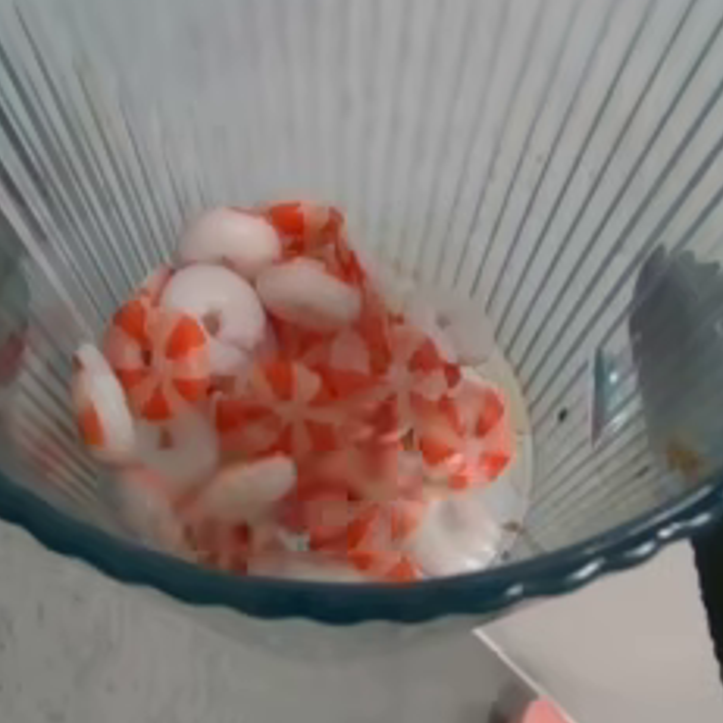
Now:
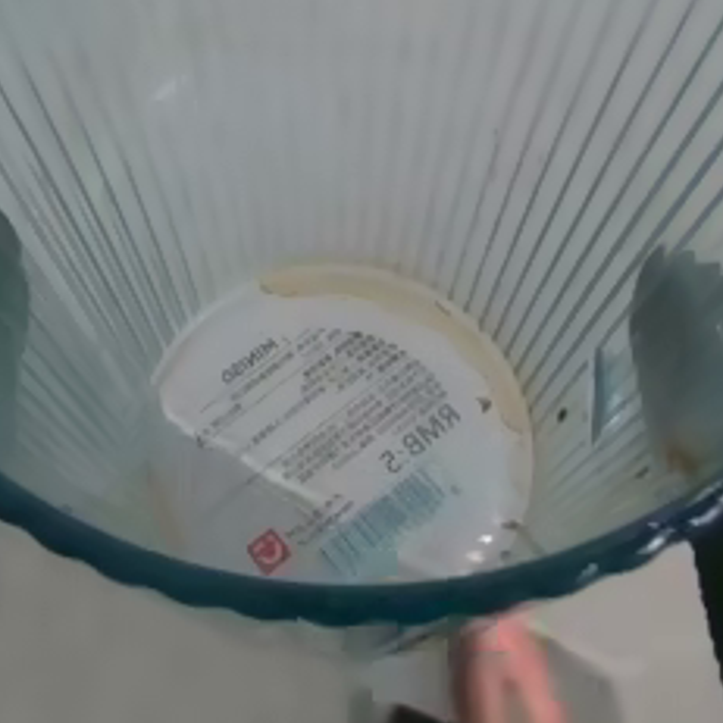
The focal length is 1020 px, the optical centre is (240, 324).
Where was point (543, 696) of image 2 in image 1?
out of view
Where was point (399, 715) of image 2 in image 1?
out of view
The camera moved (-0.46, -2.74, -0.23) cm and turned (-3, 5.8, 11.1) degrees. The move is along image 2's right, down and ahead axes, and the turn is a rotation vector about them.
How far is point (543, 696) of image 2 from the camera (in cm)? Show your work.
Match in image 1: out of view, so can't triangulate
Depth by eye ≈ 87.8 cm
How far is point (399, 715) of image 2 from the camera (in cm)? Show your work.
Match in image 1: out of view, so can't triangulate
Depth by eye ≈ 61.3 cm
